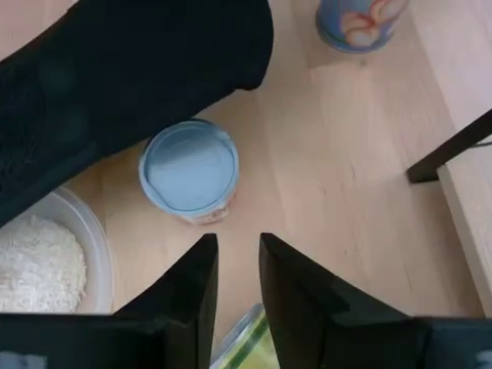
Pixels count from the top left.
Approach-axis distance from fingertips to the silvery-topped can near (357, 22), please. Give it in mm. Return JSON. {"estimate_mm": 177}
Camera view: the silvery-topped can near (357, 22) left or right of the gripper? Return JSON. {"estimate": "right"}
